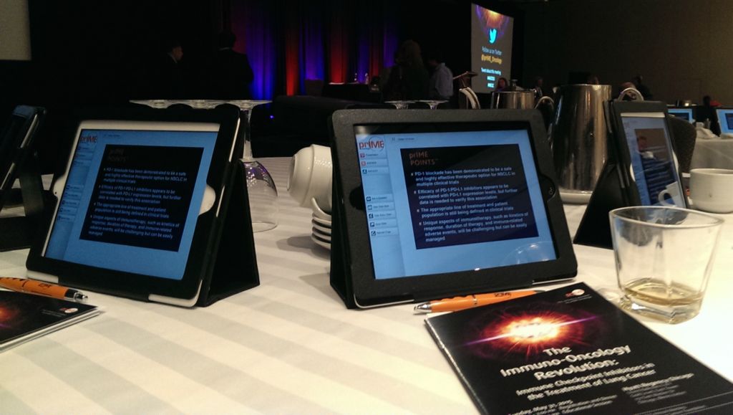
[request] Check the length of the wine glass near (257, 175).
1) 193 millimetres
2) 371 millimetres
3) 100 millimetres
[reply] 1
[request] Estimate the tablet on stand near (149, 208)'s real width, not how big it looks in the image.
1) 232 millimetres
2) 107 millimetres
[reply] 1
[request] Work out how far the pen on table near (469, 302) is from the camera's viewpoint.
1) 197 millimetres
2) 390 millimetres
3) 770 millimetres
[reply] 3
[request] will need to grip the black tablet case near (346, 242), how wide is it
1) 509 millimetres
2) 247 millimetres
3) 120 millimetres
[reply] 2
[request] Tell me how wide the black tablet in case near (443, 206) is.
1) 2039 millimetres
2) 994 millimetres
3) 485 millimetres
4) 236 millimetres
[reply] 4
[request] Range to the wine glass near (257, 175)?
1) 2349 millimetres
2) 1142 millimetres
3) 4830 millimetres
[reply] 2
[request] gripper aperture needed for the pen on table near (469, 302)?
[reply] 10 millimetres
